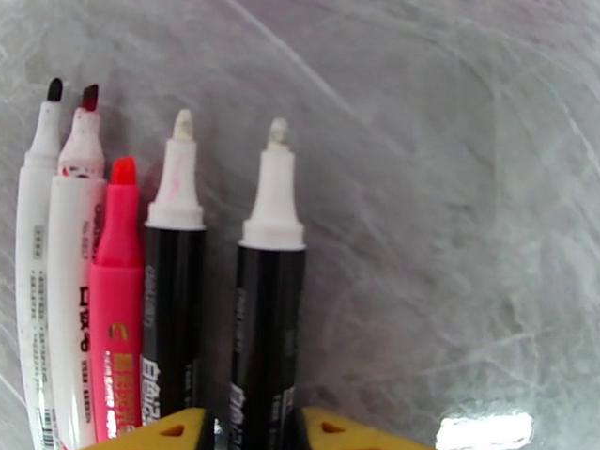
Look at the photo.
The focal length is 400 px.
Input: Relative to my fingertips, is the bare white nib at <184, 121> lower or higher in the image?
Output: higher
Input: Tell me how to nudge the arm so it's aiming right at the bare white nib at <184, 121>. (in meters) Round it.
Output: left: 0.02 m, up: 0.07 m
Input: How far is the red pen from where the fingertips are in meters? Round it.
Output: 0.05 m
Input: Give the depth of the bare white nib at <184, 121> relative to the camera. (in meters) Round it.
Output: 0.09 m
